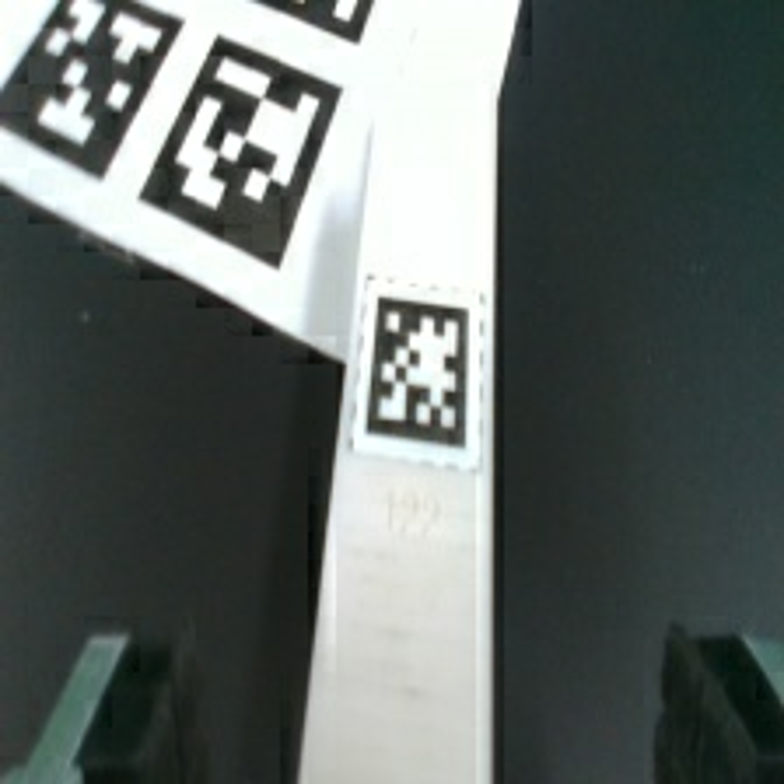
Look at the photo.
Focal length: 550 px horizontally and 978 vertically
Prompt: Were the thin flat white marker board located at (x=176, y=106) exchanged with an item placed at the very middle of the picture, in which direction, left or right, would the thin flat white marker board located at (x=176, y=106) be carried?
Response: right

Prompt: Which direction of camera yaw, right or left, would bring the thin flat white marker board located at (x=176, y=106) closer to the middle of the image?
Response: left

